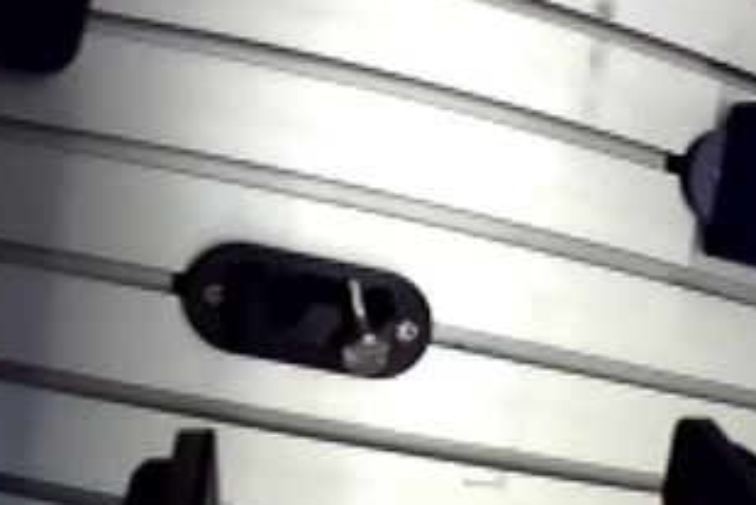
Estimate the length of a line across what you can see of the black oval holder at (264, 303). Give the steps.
Actual size ≈ 4.4 cm
Edges: (292, 362), (311, 257)
Size in pixels = √((311 − 292)² + (362 − 257)²) = 107 px
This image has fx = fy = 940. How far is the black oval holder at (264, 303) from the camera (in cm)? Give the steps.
Distance from the camera = focal length × actual size ÷ size in pixels = 940 × 4.4 ÷ 107 = 38.7 cm
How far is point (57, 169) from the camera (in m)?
0.371
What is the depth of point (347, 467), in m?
0.407
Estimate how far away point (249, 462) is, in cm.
40.2
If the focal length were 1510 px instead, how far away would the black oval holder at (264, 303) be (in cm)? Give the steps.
Distance from the camera = focal length × actual size ÷ size in pixels = 1510 × 4.4 ÷ 107 = 62.1 cm
